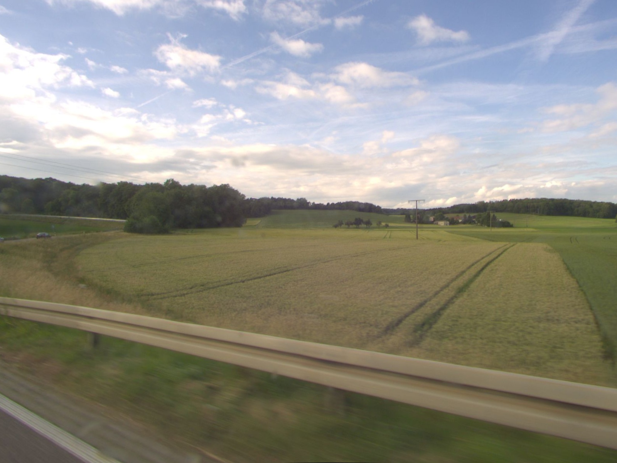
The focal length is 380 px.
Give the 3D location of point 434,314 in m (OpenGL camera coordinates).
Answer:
(8.94, -5.63, -26.24)

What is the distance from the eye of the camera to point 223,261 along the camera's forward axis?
5476 cm

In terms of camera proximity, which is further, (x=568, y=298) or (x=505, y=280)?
(x=505, y=280)

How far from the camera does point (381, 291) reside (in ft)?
112

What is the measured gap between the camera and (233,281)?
39.2 m

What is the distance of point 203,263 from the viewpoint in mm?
53453

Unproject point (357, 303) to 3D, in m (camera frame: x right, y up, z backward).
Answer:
(3.87, -5.42, -29.39)

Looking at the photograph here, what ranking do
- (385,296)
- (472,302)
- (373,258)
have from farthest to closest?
(373,258) → (385,296) → (472,302)

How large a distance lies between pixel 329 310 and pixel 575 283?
26.6 m

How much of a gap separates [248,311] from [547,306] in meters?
21.5

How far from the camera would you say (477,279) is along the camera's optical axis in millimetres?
38521

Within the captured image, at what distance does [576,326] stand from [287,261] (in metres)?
38.0

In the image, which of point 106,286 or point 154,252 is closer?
point 106,286

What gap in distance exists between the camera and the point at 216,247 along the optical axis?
80984 millimetres

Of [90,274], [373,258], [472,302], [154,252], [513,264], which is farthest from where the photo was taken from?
[154,252]

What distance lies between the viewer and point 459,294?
32.2 metres

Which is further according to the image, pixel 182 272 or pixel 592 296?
pixel 182 272

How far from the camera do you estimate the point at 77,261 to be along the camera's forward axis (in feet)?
188

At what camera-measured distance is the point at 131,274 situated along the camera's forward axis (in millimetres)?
45260

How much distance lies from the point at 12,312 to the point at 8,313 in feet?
0.65

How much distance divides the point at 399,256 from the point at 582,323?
39967 mm

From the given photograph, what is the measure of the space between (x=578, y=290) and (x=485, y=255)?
32.0m

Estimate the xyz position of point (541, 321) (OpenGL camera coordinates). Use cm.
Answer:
(1492, -557, -2335)
